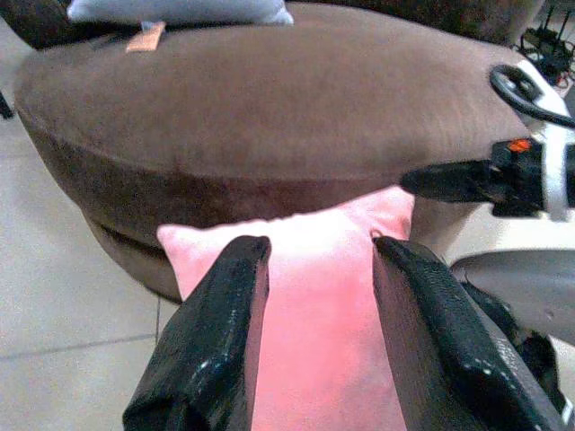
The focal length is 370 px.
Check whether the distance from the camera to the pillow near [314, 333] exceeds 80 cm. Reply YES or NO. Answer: NO
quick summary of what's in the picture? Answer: A pair of black gripper fingers is at a pink cloth in front of a big brown cushioned seat, with another robot arm reaching in from the right.
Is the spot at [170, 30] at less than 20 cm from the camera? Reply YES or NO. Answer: NO
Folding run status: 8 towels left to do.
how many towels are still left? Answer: 8 towels
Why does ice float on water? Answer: Ice is less dense than liquid water because water expands when it freezes.
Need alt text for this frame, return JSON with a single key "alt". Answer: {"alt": "Wrist camera view of black gripper fingers at a pink cloth in front of a brown rounded seat"}
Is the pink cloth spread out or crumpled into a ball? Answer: It's spread out, hanging fairly flat.
